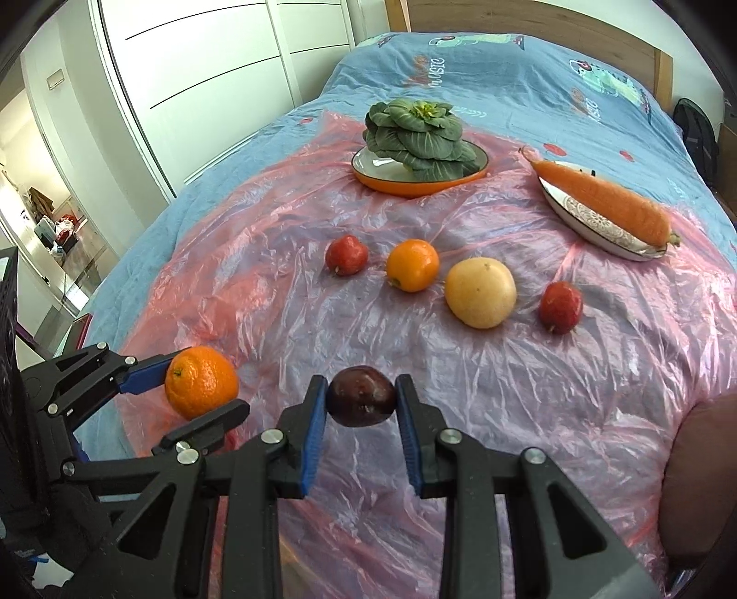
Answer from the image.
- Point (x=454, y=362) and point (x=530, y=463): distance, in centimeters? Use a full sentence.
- Point (x=530, y=463) lies at a distance from point (x=454, y=362) of about 10.7 cm.
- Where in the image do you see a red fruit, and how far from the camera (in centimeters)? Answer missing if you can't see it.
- (x=347, y=255), 22.0 cm
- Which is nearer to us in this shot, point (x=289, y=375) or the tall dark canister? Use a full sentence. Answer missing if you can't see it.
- missing
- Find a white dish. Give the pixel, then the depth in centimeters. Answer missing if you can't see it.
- (x=594, y=220), 20.7 cm
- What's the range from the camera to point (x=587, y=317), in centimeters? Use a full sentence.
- Point (x=587, y=317) lies at roughly 15.9 cm from the camera.
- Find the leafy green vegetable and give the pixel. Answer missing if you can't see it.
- (x=417, y=134)
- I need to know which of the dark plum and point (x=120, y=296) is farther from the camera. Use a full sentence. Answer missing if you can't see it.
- Of the two, the dark plum and point (x=120, y=296), the farther is point (x=120, y=296).
